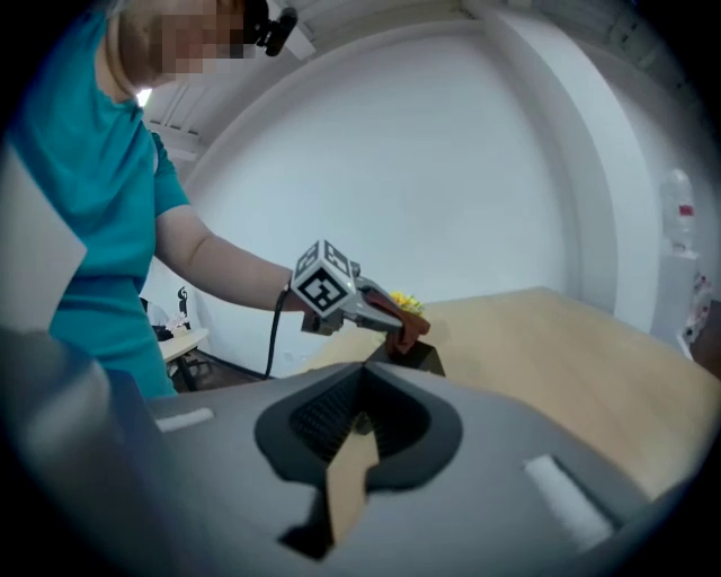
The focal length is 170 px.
Seen from the camera, of point (403,302) and the cloth at (411,328) the further one is point (403,302).
The distance between the lens and the phone at (421,356) is 284 mm.
Seen from the camera, point (420,248) lies at a depth of 803 mm.
